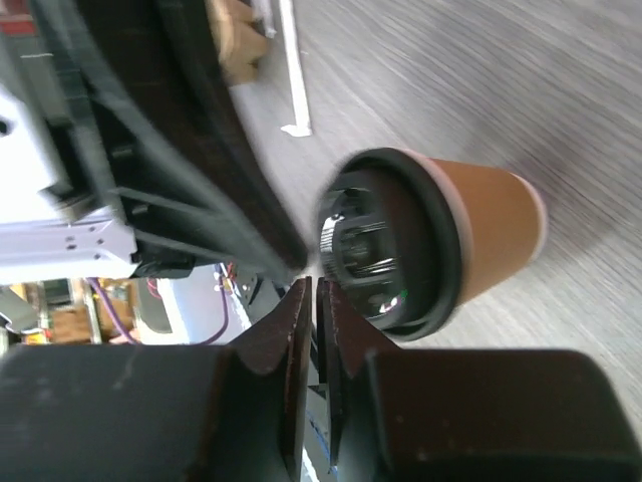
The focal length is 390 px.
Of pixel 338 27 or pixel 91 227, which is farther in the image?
pixel 91 227

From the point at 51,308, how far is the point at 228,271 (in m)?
3.522

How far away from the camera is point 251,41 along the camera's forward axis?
0.421m

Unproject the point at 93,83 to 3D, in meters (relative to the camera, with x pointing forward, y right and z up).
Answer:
(0.120, -0.071, 0.048)

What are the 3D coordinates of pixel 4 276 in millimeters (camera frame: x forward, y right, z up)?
(400, -327, -37)

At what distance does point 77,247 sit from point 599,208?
0.473m

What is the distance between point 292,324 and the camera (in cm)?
9.6

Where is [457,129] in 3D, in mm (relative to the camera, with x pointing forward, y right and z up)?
(247, 86, 70)

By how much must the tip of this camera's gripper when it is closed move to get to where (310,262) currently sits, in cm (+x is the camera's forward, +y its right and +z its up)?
(1.2, -0.2, 0.9)

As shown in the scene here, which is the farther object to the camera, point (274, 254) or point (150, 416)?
point (274, 254)

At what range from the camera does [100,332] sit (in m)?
3.411

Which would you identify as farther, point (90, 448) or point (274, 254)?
point (274, 254)

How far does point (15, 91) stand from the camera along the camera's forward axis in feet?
0.422

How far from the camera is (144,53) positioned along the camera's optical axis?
0.124 m

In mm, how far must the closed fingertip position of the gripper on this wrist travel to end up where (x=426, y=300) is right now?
44

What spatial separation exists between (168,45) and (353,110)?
214 mm

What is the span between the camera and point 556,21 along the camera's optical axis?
7.58 inches

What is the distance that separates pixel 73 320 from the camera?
335.4 cm

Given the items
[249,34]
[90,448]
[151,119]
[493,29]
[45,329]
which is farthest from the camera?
[45,329]

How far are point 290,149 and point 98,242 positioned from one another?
0.246 metres

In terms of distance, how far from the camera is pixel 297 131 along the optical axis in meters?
0.400

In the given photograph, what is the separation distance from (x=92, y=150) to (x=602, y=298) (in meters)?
0.236

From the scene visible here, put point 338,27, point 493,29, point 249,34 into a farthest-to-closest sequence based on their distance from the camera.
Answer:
point 249,34
point 338,27
point 493,29

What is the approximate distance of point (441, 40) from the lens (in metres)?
0.248

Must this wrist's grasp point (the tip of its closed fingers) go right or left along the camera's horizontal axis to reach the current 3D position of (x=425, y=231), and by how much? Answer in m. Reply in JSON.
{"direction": "right", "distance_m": 0.042}

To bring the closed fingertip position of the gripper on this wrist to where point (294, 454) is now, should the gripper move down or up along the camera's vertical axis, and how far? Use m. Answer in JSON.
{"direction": "down", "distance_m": 0.023}

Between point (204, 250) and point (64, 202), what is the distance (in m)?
0.058
